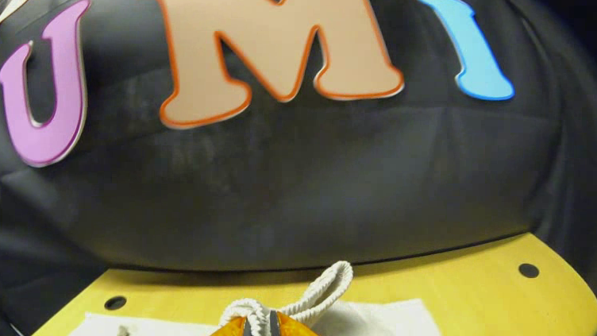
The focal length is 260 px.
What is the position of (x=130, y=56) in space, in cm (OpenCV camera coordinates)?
(-19.6, -17.3, 23.6)

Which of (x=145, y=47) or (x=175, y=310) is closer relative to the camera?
(x=145, y=47)

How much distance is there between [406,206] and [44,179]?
0.565 metres

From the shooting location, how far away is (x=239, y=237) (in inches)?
13.52

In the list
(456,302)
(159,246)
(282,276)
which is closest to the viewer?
(456,302)

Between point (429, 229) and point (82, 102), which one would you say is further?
point (429, 229)

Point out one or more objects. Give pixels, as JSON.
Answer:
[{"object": "ribbed waistband", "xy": [316, 298]}]

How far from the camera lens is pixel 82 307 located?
10.68 inches

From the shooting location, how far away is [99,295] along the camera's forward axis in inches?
12.41

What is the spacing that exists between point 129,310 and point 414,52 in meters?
0.636

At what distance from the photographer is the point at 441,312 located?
26.1 centimetres

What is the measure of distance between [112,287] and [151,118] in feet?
1.303

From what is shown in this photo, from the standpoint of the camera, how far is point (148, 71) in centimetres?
24.6

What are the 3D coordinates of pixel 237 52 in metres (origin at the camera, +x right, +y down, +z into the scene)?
(-0.062, -0.156, 0.260)

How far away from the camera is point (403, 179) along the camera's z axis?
1.084 ft

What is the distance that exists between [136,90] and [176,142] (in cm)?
9.5

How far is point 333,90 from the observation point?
0.290 m

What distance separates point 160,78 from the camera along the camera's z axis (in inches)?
9.91
